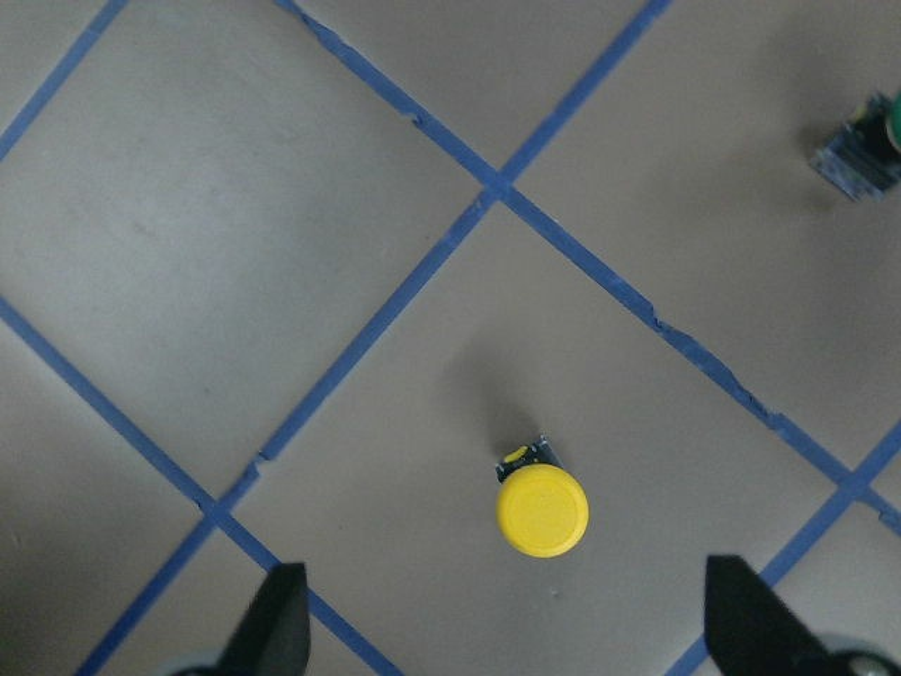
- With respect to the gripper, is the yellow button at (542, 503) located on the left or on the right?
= right
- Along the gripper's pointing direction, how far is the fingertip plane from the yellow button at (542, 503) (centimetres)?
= 10.9
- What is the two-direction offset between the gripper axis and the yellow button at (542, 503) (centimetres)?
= 2.4 to the right, 2.0 down
